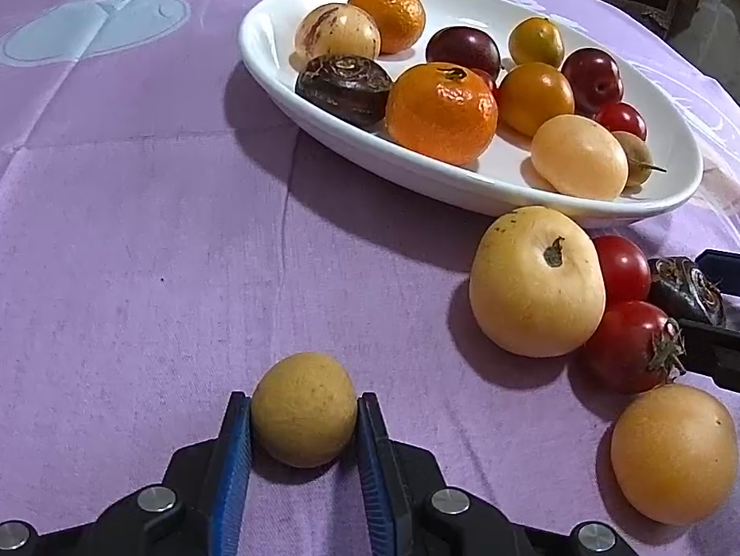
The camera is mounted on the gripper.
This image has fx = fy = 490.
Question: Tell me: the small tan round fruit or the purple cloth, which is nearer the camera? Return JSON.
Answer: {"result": "small tan round fruit"}

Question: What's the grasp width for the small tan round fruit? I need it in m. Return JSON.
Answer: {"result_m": 0.025}

